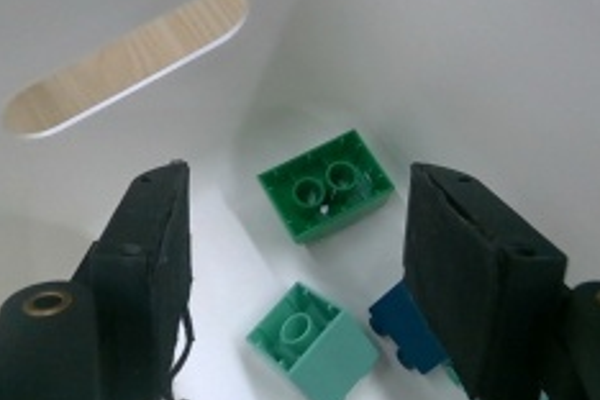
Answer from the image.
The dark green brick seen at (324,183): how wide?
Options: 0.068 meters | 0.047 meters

0.047 meters

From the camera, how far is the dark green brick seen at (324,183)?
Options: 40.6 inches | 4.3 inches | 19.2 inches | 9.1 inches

9.1 inches

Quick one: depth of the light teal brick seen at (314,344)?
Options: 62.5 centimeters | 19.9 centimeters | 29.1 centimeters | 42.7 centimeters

19.9 centimeters

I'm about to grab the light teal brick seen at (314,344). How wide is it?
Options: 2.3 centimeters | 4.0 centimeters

4.0 centimeters

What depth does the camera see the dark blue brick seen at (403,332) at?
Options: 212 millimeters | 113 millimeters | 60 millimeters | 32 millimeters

212 millimeters

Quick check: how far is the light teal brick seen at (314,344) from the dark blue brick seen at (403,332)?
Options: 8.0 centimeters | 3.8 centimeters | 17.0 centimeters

3.8 centimeters

